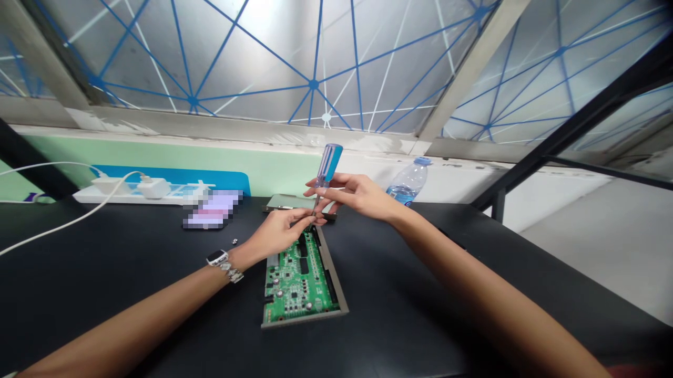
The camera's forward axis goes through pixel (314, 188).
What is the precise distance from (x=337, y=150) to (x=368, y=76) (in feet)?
1.071

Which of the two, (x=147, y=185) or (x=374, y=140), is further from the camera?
(x=374, y=140)

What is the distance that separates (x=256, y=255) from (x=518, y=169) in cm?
71.0

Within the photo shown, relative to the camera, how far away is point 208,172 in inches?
16.63

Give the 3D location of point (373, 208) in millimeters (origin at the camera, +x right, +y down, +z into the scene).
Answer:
(74, 34, 207)

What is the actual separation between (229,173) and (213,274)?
0.315m

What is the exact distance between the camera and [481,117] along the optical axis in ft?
1.631

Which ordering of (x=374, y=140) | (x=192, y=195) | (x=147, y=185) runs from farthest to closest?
1. (x=374, y=140)
2. (x=192, y=195)
3. (x=147, y=185)

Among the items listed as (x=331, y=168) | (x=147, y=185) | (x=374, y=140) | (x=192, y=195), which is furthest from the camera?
(x=374, y=140)

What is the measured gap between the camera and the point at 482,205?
543mm

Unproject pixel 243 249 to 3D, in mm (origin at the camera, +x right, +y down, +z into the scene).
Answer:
(-97, 112, 227)

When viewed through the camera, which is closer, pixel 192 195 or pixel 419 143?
pixel 192 195

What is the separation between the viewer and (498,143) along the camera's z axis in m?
0.568

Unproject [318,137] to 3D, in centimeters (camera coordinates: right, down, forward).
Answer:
(0.9, -16.1, 39.9)

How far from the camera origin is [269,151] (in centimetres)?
39.2

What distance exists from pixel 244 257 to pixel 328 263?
0.416 ft

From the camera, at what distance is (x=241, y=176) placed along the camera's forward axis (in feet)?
1.425

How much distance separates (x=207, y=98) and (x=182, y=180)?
263 mm

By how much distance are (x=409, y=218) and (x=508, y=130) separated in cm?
67.5

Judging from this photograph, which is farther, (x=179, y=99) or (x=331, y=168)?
(x=179, y=99)

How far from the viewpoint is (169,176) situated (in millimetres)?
421

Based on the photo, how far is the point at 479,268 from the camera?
19.1 centimetres

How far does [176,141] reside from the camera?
39.1 centimetres
